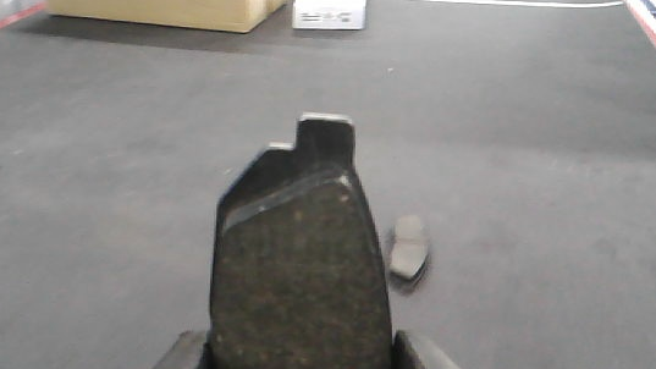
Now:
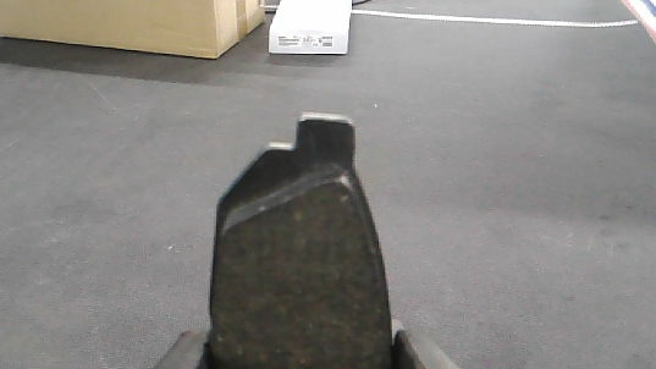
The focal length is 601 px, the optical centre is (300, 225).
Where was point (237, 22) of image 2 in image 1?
[264, 1]
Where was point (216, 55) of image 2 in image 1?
[247, 29]
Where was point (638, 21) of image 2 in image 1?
[623, 2]
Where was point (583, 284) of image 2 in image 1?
[563, 194]
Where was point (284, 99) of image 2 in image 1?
[309, 65]
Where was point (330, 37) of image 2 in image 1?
[348, 13]
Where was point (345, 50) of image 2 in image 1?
[361, 26]
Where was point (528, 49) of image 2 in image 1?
[524, 25]
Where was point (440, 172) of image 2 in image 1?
[447, 119]
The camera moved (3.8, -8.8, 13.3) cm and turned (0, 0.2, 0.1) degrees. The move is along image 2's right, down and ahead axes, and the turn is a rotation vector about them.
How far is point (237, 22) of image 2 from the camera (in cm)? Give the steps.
Match in image 1: (264, 1)
Lens distortion: small
Corrected for the turn = (264, 1) rotated by (0, -0.2, -0.1) degrees = (262, 1)
Parallax in x = 262 - 237 = 25 px
Pixels from centre = 262 - 300 = -38 px
Depth = (focal length · move right - pixels from centre · move ahead) / parallax = (601 · 3.8 - (-38) · 13.3) / 25 = (2283.8 - (-505.4)) / 25 = 2789.2 / 25 = 111.6 cm
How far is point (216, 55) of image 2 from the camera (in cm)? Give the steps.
Match in image 1: (247, 29)
Lens distortion: small
Corrected for the turn = (247, 29) rotated by (0, -0.2, -0.1) degrees = (245, 29)
Parallax in x = 245 - 216 = 29 px
Pixels from centre = 245 - 300 = -55 px
Depth = (focal length · move right - pixels from centre · move ahead) / parallax = (601 · 3.8 - (-55) · 13.3) / 29 = (2283.8 - (-731.5)) / 29 = 3015.3 / 29 = 104.0 cm
